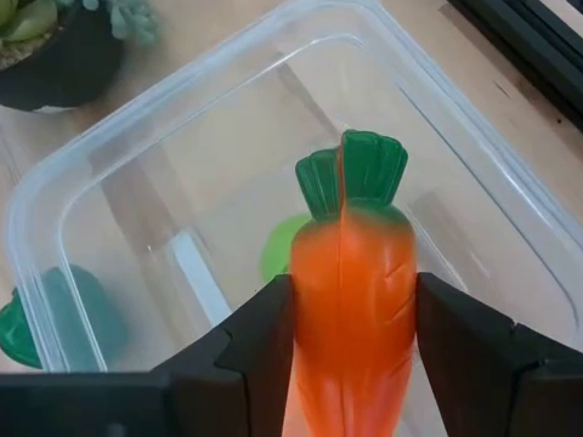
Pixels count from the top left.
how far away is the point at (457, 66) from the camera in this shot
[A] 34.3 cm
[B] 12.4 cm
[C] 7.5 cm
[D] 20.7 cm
D
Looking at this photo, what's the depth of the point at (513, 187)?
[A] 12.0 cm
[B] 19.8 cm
A
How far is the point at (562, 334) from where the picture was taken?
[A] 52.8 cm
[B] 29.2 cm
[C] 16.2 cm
C
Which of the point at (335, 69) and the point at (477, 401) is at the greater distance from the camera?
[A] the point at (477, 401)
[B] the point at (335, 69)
B
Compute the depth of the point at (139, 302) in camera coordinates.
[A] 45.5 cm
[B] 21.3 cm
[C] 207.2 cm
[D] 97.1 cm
B
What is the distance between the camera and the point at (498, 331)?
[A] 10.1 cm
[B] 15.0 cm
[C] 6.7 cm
C
